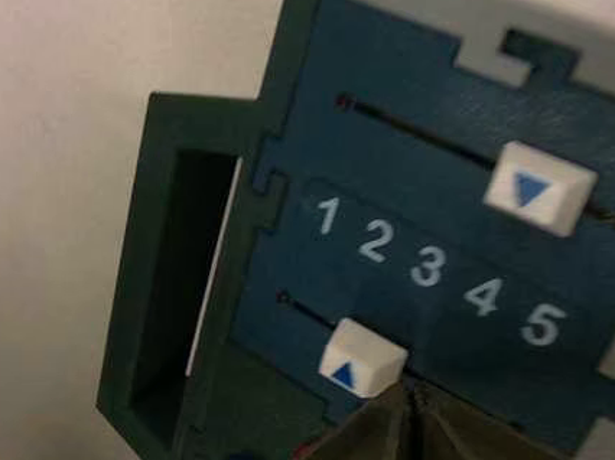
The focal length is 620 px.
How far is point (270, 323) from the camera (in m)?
0.17
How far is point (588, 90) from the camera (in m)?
0.12
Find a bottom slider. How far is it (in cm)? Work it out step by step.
Pixel: (361, 356)
Endpoints: (346, 389), (377, 334)
Span in the image = sqrt((377 - 346)^2 + (389 - 334)^2) = 63 px
True span: about 1.6 cm
Distance = focal length * true span / span in the image = 620 * 1.6 / 63 = 15.7 cm
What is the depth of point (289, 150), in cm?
15.7
